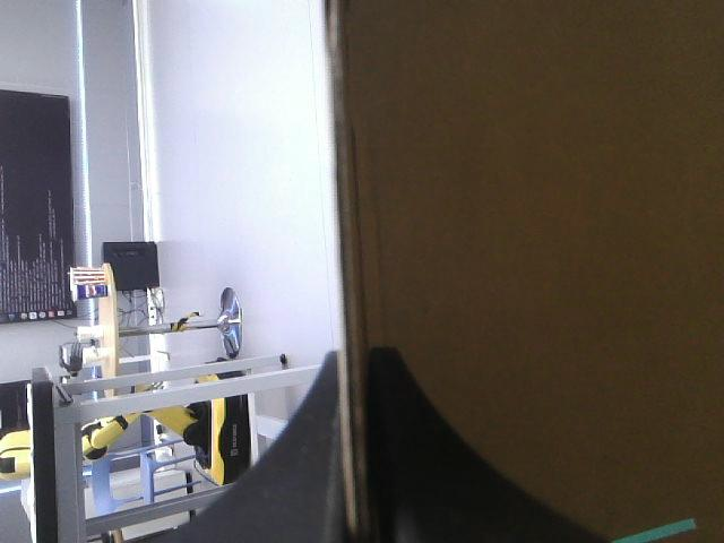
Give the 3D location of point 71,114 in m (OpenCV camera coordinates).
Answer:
(-2.675, -1.210, 5.289)

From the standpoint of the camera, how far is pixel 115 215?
17.742ft

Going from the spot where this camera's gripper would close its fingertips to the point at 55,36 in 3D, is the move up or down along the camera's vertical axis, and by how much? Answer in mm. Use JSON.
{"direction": "up", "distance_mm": 1962}

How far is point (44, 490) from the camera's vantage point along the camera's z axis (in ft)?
5.549

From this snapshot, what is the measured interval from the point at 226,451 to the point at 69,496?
177.4 centimetres

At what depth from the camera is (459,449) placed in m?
0.078

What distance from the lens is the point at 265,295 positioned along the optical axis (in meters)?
3.259

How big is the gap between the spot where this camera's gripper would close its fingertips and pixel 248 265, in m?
3.426

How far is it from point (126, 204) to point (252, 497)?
19.176 feet

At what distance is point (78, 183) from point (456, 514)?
586.3 centimetres

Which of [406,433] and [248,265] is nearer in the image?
[406,433]

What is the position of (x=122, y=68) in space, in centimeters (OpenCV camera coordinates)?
(-230.2, -172.3, 553.4)

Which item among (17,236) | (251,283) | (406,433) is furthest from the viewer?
(17,236)

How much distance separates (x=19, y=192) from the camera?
5.069 m

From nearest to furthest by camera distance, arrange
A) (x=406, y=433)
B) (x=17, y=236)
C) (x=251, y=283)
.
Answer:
(x=406, y=433) → (x=251, y=283) → (x=17, y=236)

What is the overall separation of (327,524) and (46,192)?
586.6cm

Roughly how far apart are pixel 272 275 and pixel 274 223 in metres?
0.298

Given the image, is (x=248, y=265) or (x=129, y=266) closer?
(x=248, y=265)

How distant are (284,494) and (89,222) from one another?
5.809 m

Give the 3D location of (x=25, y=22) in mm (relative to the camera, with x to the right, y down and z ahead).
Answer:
(-3025, -2024, 5147)

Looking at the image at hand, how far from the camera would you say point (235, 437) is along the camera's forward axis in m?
3.444

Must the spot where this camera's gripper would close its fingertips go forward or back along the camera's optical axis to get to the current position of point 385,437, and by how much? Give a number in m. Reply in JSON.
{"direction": "back", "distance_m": 0.036}

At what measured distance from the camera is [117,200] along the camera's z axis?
17.796 ft

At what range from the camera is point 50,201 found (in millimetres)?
5169

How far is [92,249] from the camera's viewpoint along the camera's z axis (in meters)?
5.289

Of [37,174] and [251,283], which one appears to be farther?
[37,174]

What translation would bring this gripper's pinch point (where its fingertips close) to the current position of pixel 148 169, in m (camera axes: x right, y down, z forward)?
(-2.004, -0.749, 5.271)
